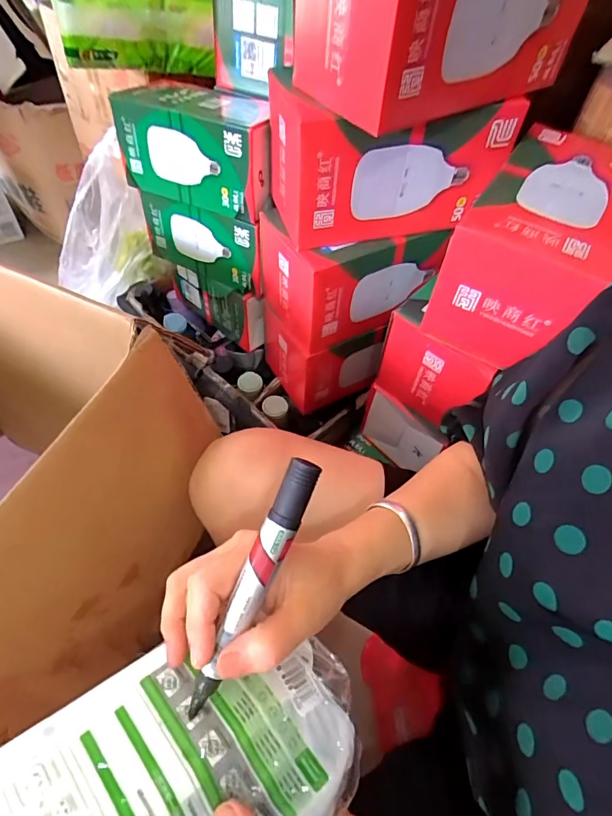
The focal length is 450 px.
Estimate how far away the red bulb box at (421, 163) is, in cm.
48.3
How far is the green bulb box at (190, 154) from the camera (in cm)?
55.9
